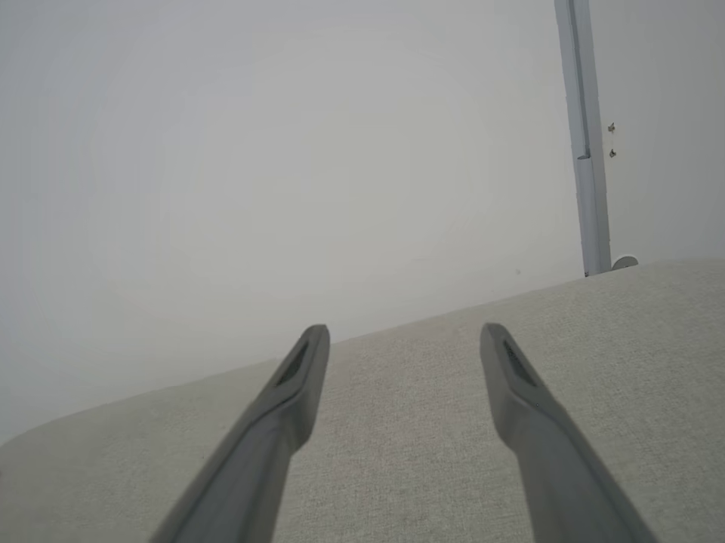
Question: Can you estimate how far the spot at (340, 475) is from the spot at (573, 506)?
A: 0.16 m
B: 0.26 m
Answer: B

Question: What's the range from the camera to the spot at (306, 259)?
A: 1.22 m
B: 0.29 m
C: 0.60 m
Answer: C

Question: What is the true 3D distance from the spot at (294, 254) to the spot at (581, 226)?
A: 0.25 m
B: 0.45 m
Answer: B

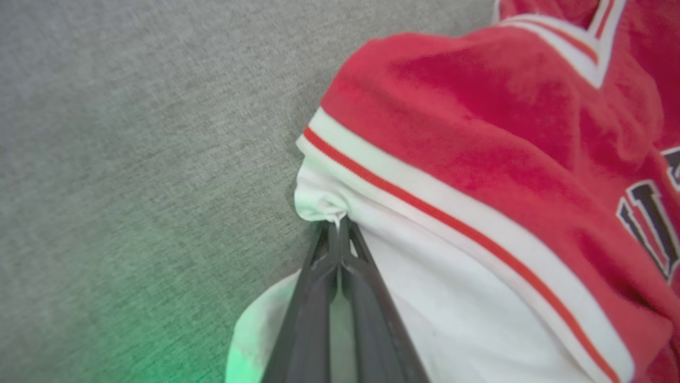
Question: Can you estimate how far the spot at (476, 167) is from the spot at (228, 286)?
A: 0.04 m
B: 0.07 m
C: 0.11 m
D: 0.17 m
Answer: C

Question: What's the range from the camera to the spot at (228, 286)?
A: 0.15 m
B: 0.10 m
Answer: B

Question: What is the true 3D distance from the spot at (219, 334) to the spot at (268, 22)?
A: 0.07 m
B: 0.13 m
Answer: B

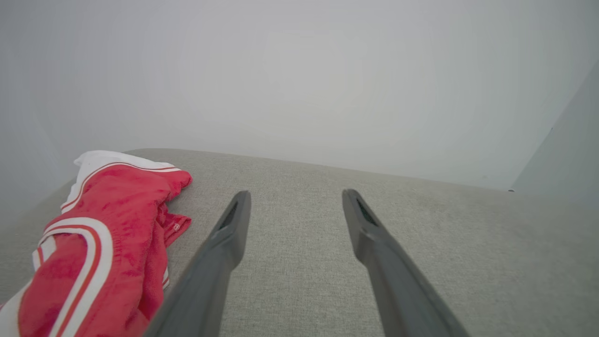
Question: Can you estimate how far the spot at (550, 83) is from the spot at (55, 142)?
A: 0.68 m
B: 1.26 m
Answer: B

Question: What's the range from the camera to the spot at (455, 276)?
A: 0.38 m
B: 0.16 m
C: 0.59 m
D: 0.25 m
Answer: D

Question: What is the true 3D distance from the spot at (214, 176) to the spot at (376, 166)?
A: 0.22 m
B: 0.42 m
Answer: B

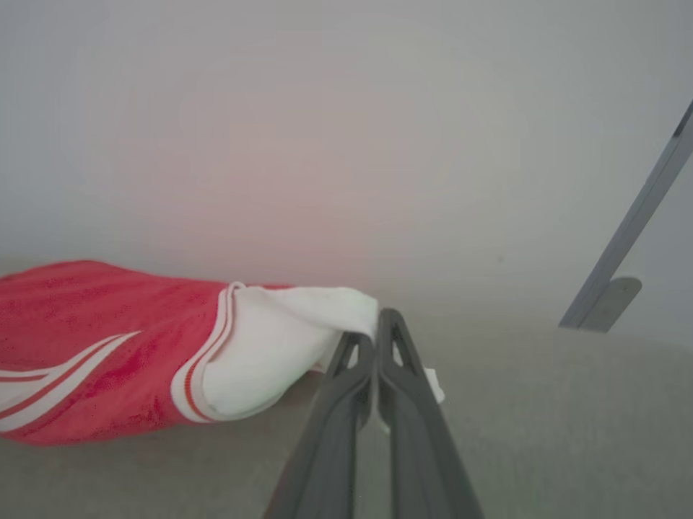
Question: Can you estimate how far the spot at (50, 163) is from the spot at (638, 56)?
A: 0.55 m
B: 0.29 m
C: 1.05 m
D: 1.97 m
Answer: A

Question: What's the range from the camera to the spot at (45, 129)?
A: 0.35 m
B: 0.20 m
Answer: A

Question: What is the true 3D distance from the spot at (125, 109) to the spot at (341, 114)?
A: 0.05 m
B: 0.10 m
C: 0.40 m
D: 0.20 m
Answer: D

